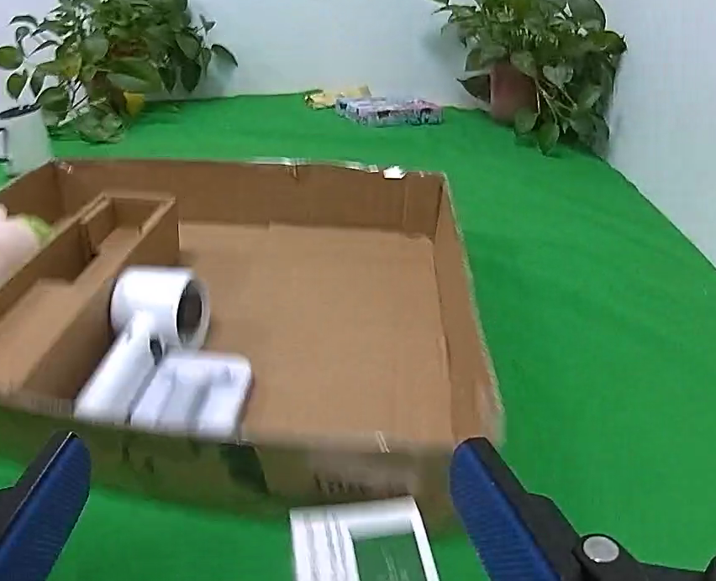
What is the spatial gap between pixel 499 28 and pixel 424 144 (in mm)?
308

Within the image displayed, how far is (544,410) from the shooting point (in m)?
0.344

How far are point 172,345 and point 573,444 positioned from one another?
10.93 inches

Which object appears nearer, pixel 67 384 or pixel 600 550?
pixel 600 550

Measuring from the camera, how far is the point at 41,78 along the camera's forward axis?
36.75 inches

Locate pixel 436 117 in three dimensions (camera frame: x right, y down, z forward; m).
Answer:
(0.169, -0.352, 1.015)

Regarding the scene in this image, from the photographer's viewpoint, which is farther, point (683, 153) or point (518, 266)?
point (683, 153)

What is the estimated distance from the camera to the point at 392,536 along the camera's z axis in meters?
0.214

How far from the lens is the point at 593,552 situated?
7.5 centimetres

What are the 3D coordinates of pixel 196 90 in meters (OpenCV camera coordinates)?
(-0.395, -0.512, 1.196)

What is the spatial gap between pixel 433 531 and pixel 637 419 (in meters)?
0.193

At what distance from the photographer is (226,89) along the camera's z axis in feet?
3.936

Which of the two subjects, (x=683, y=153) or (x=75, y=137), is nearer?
(x=683, y=153)

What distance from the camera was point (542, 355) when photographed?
0.395 m

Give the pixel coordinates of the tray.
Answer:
(458, 301)

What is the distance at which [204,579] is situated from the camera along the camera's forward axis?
22.0 cm

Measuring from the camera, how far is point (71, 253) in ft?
1.291

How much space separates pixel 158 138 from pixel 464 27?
64.5cm
